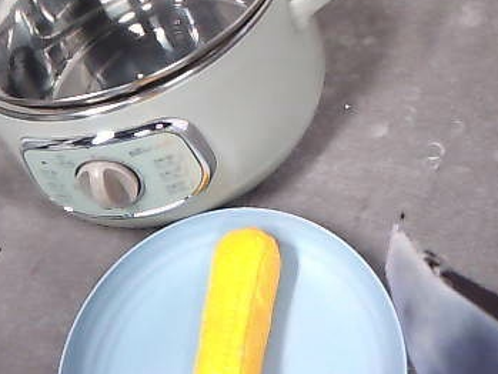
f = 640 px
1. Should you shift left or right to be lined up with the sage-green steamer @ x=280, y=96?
Right.
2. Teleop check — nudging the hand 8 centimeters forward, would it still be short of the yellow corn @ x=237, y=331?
Yes.
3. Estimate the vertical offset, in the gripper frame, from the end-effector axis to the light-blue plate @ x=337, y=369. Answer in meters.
Down 0.173 meters.
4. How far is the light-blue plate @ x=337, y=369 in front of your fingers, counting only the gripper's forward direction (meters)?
0.167 meters.
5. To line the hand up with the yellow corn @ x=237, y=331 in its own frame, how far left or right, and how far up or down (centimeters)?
Right 3.4 centimeters; down 15.4 centimeters.
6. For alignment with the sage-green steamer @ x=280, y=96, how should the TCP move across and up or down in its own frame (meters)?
Right 0.066 meters; down 0.050 meters.
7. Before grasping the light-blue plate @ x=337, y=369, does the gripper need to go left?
No.
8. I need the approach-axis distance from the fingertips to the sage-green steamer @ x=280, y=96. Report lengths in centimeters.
27.0 centimeters.
